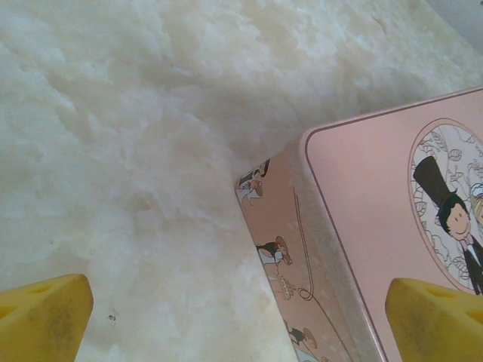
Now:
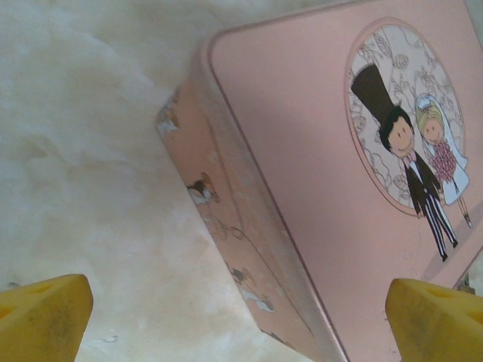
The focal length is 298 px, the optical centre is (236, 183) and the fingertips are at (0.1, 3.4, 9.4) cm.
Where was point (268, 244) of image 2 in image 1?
[339, 309]
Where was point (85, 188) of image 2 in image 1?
[175, 239]
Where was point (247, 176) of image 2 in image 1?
[328, 246]
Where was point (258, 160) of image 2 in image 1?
[339, 234]
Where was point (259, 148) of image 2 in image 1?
[341, 224]
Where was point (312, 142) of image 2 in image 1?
[382, 222]
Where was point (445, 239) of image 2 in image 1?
out of view
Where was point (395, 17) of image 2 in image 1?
[450, 118]
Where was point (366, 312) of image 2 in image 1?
out of view
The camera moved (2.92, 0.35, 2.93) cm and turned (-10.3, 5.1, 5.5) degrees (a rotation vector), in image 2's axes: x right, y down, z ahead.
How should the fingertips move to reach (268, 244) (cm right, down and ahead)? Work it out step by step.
Same point in image 1: (339, 309)
Lens distortion: small
Without the rotation = (339, 309) rotated by (10.3, -5.1, -5.5) degrees = (314, 239)
Shift in x = 314 − 268 = 46 px
Pixels from centre = 314 − 236 = 78 px
Depth = (focal length × move right − pixels from centre × move ahead) / shift = (298 × 2.92 − 78 × 2.93) / 46 = (870.16 − 228.54) / 46 = 641.62 / 46 = 13.9 cm
Right of the camera = (x − centre x) × depth / focal length = (268 − 236) × 13.9 / 298 = 1.5 cm
Down from the camera = (y − centre y) × depth / focal length = (244 − 183) × 13.9 / 298 = 2.8 cm
Offset = (right, down, depth) − fingertips = (1.5, 2.8, 13.9) − (0.1, 3.4, 9.4) = (1.4, -0.6, 4.5) cm
Between the fingers? no
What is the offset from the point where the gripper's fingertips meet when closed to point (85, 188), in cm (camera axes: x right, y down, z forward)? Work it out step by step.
Same point in image 1: (175, 239)
Lens distortion: small
Without the rotation = (175, 239) rotated by (10.3, -5.1, -5.5) degrees = (151, 192)
Shift in x = 151 − 85 = 66 px
Pixels from centre = 151 − 236 = -85 px
Depth = (focal length × move right − pixels from centre × move ahead) / shift = (298 × 2.92 − (-85) × 2.93) / 66 = (870.16 − (-249.05)) / 66 = 1119.21 / 66 = 17.0 cm
Right of the camera = (x − centre x) × depth / focal length = (85 − 236) × 17.0 / 298 = -8.6 cm
Down from the camera = (y − centre y) × depth / focal length = (188 − 183) × 17.0 / 298 = 0.3 cm
Offset = (right, down, depth) − fingertips = (-8.6, 0.3, 17.0) − (0.1, 3.4, 9.4) = (-8.7, -3.1, 7.6) cm
Between the fingers? no
